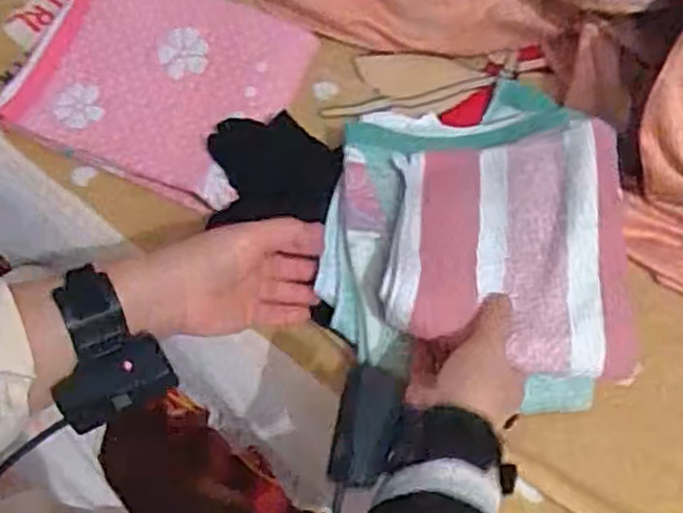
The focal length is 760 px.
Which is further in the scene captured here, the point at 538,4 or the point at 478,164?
the point at 538,4

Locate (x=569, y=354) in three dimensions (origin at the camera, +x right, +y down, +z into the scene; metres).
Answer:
(0.150, 0.065, 0.529)

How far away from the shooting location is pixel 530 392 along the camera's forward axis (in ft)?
1.84

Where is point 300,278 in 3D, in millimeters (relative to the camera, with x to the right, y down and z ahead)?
(-34, 17, 598)

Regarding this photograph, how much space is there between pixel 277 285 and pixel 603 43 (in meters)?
0.35

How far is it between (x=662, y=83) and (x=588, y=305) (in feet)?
0.56

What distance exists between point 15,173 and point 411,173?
37.0 centimetres

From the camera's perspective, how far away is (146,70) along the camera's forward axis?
691 millimetres

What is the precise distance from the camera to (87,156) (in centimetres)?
66.7

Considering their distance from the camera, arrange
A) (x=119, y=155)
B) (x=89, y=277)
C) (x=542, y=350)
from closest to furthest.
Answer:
1. (x=89, y=277)
2. (x=542, y=350)
3. (x=119, y=155)

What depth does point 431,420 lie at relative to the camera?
449 mm

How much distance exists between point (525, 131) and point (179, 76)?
0.31 meters

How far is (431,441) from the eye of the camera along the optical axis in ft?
1.44

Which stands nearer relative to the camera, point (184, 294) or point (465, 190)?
point (184, 294)

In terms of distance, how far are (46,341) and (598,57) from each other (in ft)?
1.72

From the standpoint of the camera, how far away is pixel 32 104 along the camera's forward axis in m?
0.68

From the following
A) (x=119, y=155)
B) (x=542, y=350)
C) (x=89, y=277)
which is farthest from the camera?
(x=119, y=155)

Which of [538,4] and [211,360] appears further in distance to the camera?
[538,4]

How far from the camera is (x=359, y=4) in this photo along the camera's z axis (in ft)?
2.36

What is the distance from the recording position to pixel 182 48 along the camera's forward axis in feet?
2.27

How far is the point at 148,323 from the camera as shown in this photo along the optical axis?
47.7 centimetres

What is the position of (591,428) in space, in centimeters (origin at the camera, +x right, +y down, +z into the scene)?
(17.5, 12.2, 56.7)

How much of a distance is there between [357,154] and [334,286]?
121 millimetres
